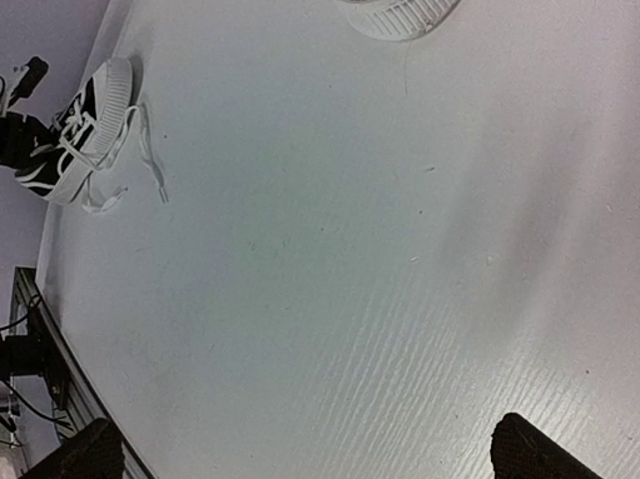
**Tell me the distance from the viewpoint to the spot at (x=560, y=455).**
around 0.072m

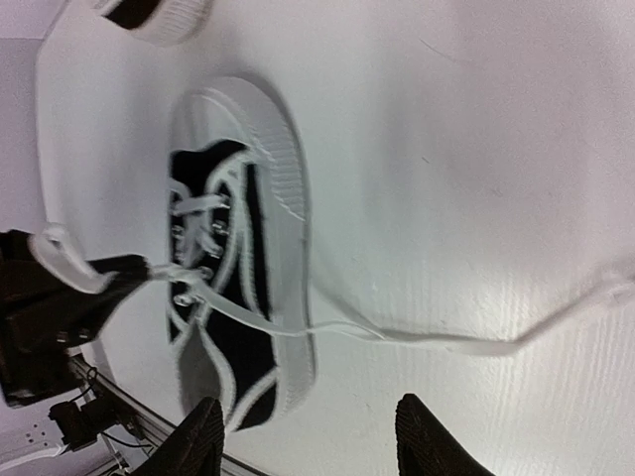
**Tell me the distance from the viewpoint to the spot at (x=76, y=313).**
around 0.138m

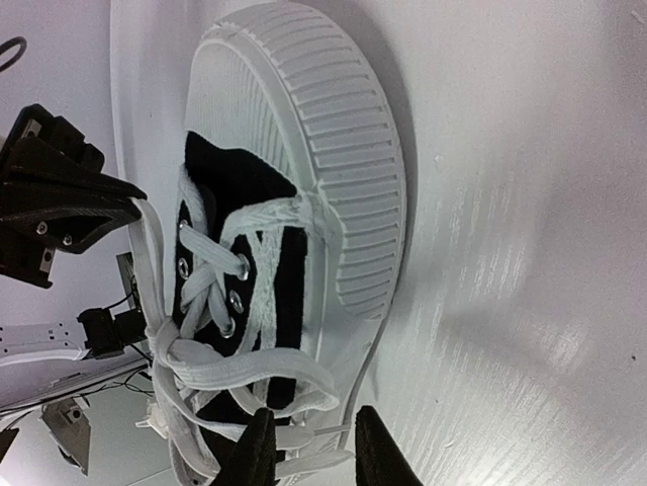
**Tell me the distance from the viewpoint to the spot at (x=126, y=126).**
around 0.458m

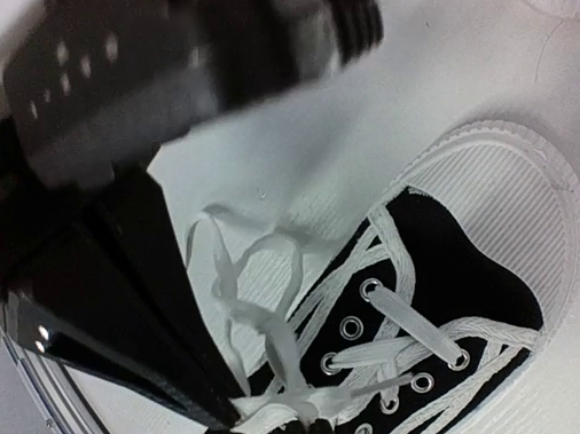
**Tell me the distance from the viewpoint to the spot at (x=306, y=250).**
around 0.205m

